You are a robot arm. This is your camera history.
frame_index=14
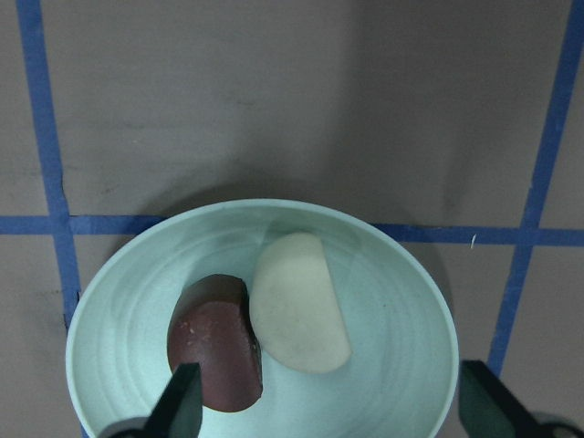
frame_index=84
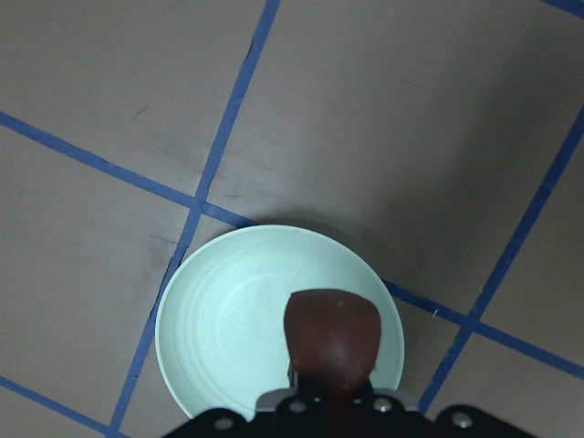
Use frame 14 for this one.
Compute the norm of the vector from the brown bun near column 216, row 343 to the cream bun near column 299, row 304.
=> 4.2 centimeters
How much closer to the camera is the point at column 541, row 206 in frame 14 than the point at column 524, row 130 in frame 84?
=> 9.3 centimeters
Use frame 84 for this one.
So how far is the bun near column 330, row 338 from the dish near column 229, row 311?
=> 24.6 centimeters
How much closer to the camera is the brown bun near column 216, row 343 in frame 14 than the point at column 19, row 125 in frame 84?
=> 16.1 centimeters
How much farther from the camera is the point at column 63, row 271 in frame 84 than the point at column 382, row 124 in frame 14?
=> 17.1 centimeters
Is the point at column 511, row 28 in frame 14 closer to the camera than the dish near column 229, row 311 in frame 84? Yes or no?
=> yes
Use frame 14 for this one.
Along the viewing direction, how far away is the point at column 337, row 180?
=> 20.8 centimeters
